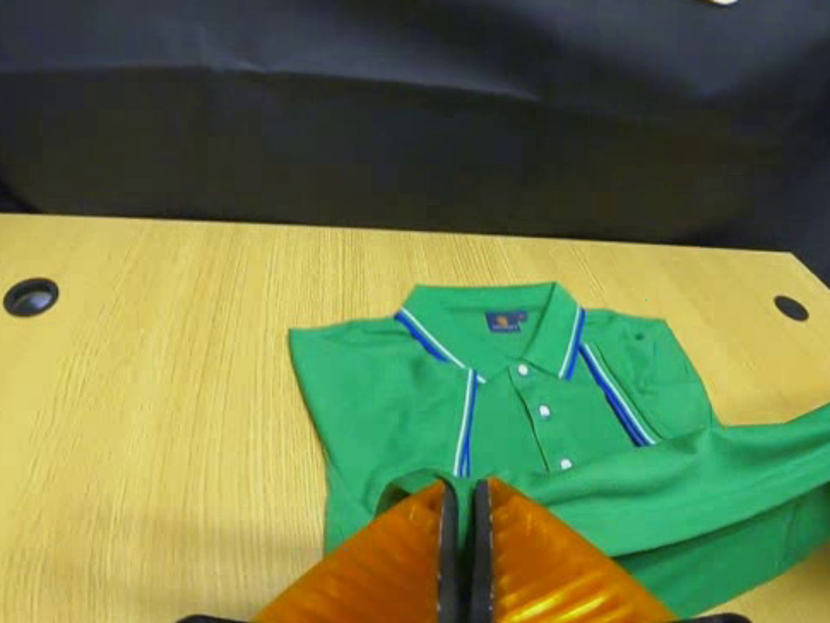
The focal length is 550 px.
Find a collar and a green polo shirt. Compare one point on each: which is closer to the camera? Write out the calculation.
Collar: pixel (447, 308), depth ≈ 44.4 cm
Green polo shirt: pixel (522, 385), depth ≈ 38.4 cm
Compare the depths: 38.4 < 44.4
Closer: green polo shirt
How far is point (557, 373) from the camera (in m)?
0.402
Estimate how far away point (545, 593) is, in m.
0.088
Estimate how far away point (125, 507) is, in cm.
23.2
